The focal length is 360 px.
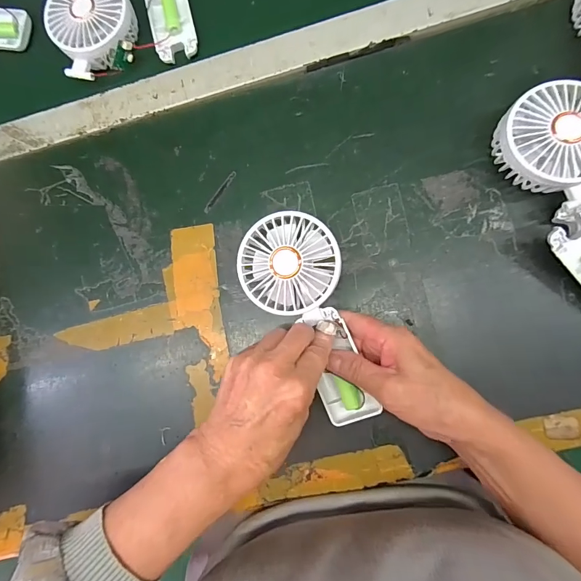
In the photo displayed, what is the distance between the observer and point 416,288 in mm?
346

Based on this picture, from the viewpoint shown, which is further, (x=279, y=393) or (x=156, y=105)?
(x=156, y=105)

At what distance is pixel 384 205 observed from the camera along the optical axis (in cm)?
35.2

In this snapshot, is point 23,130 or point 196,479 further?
point 23,130

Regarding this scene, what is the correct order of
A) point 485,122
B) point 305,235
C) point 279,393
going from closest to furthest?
point 279,393 < point 305,235 < point 485,122

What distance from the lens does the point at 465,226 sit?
348 mm

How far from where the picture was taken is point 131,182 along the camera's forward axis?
1.187 feet

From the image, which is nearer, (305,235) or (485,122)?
(305,235)

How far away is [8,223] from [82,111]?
0.144m

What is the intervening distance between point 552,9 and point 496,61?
0.070 metres

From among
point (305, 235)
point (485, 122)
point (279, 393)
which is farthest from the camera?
point (485, 122)

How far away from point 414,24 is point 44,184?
41.4 centimetres

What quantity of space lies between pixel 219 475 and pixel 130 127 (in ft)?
1.120

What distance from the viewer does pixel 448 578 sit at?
230 millimetres

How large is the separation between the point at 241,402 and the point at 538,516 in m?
0.220

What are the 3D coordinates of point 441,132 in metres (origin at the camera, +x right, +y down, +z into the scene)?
(0.145, -0.156, 0.358)

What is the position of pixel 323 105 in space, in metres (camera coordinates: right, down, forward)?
(0.033, -0.190, 0.362)

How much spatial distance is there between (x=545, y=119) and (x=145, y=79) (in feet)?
1.241

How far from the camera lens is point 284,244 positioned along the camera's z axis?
306 millimetres

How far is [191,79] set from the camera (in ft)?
1.174

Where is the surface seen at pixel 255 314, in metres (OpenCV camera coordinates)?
(-0.036, 0.022, 0.351)

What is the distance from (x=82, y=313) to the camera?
35.6cm

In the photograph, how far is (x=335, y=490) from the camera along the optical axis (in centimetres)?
33.3
